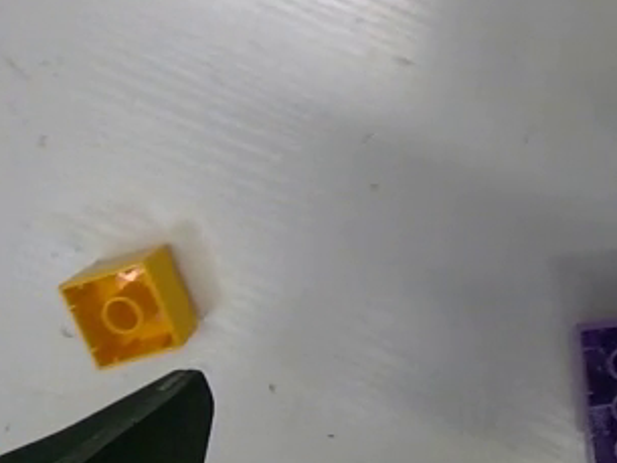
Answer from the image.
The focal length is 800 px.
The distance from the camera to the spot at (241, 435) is 30 centimetres.
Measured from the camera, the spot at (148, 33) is 27 centimetres away.
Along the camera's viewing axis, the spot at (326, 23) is 26 centimetres out.
